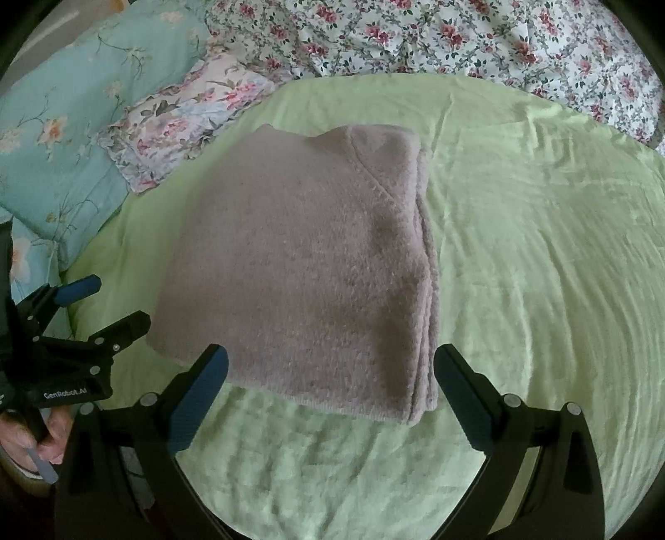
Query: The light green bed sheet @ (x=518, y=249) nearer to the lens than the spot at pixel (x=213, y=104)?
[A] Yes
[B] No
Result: A
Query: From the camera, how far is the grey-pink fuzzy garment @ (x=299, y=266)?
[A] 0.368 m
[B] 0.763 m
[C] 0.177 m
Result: C
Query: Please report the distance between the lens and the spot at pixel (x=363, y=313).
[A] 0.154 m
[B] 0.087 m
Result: A
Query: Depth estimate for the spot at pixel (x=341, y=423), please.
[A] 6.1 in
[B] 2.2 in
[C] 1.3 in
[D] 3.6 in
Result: A
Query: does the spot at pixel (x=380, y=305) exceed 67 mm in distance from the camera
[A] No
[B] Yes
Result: B
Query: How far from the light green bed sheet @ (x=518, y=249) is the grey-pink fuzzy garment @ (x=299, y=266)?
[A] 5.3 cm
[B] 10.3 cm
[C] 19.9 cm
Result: C
